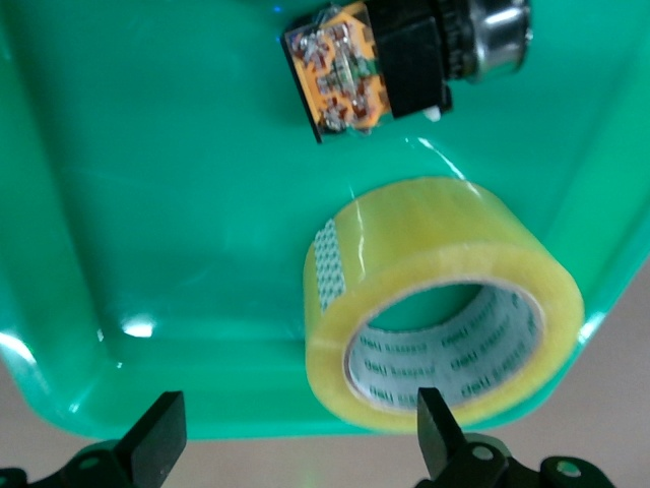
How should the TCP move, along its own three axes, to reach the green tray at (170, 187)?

52 millimeters to the left, then 87 millimeters up, then 2 millimeters back.

